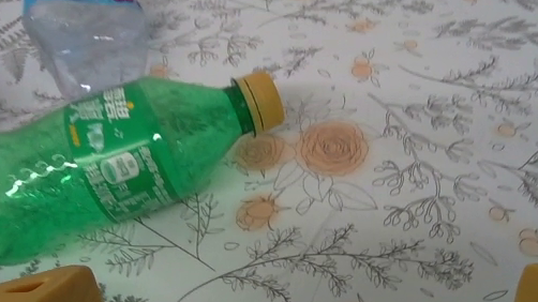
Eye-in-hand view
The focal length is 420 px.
### On screen, is the colourful label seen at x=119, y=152 positioned down or up compared with the yellow cap seen at x=257, y=86?
Down.

### gripper stays still: does the colourful label need to go right to line up with it?
Yes.

### quick check: gripper to the left of the yellow cap seen at x=257, y=86?
No.

